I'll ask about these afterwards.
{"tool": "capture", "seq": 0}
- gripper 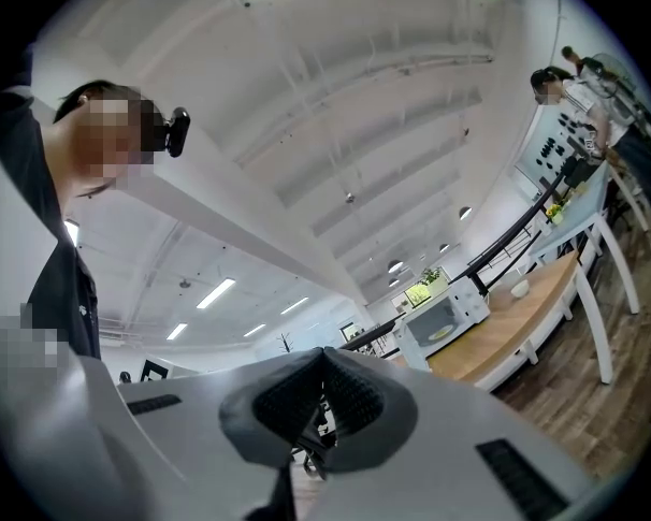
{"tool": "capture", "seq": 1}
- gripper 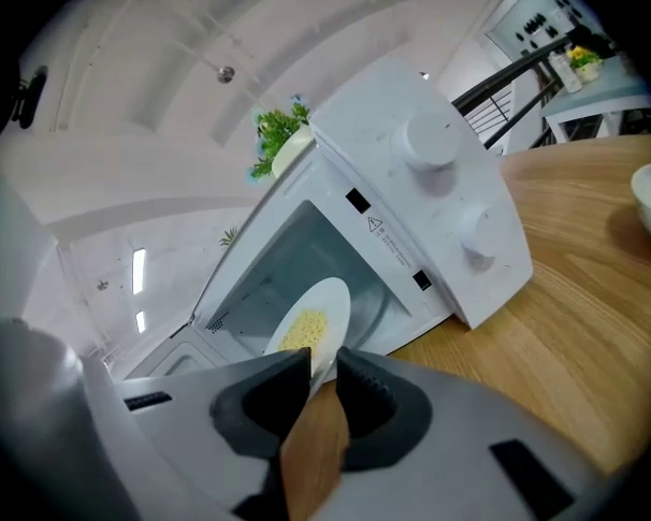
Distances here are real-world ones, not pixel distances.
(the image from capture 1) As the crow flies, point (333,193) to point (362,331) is 0.6 feet.
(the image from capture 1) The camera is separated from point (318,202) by 0.5 feet.
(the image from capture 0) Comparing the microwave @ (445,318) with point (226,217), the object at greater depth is point (226,217).
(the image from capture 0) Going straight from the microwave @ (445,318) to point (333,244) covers 12.6 feet.
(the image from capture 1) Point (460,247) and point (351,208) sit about 0.3 feet from each other.
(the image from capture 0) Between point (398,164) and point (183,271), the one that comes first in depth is point (183,271).
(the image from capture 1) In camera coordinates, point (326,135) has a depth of 0.3 feet.
